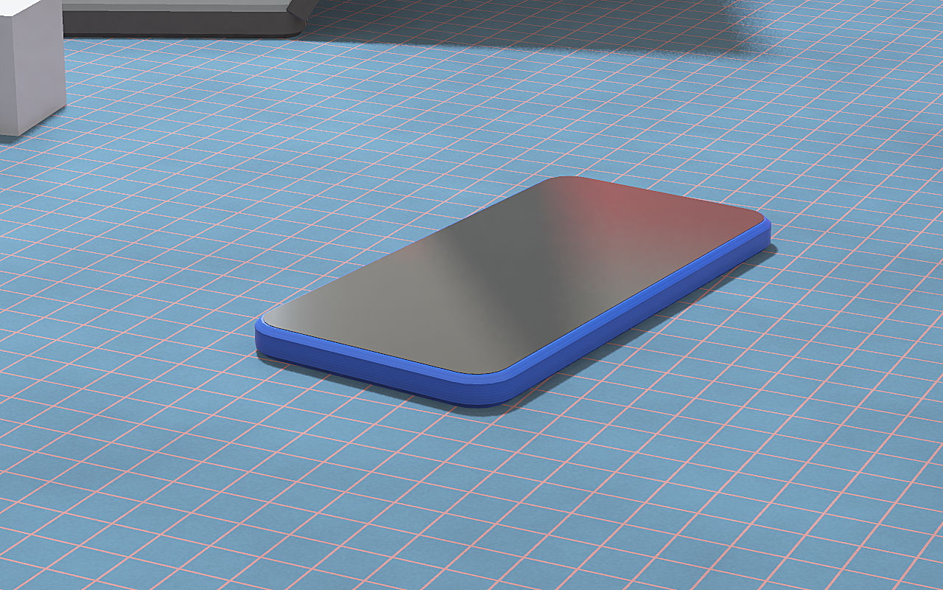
the phone @ <513, 290> depth estimate: 63.2 centimetres
the surface at <481, 277> camera distance: 64.1 centimetres
dist the phone @ <513, 290> to the surface at <167, 12>: 30.3 centimetres
depth reading for the surface at <167, 12>: 89.4 centimetres
more distant: the surface at <778, 111> or the surface at <670, 262>: the surface at <778, 111>
